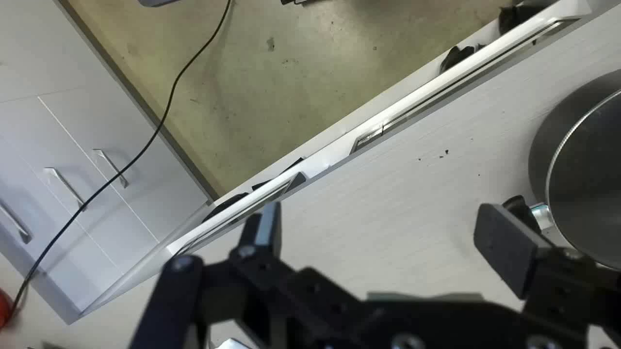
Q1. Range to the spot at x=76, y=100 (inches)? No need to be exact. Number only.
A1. 57

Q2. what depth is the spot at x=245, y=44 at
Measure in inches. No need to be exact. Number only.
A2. 63

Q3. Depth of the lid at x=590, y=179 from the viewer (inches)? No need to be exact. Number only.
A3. 17

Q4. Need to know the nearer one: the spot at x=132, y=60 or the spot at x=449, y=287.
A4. spot at x=449, y=287

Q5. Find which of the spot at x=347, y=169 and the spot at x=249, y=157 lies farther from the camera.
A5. spot at x=249, y=157

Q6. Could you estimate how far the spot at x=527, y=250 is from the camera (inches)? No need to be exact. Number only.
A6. 5

